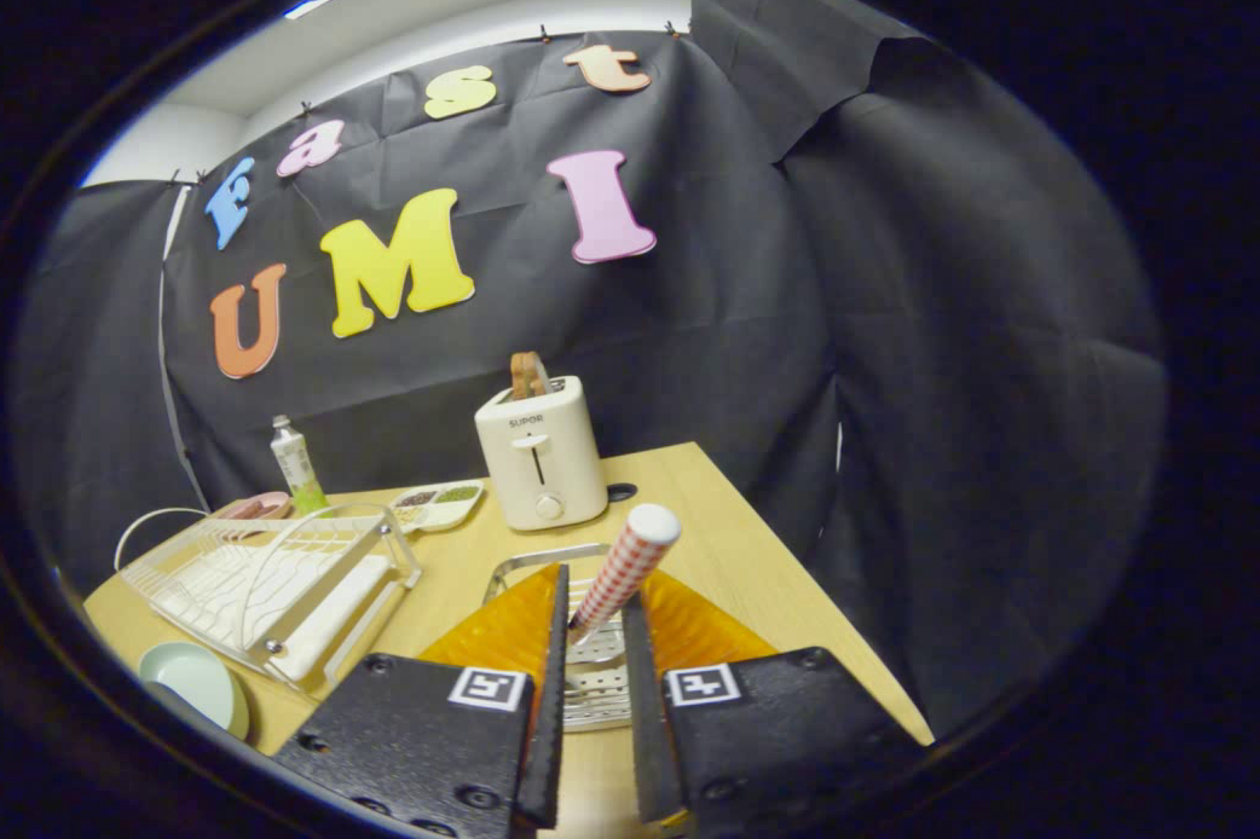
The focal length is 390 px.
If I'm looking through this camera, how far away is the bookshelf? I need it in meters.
Not visible.
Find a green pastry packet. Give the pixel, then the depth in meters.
No green pastry packet in this image.
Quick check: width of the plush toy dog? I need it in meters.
Not in view.
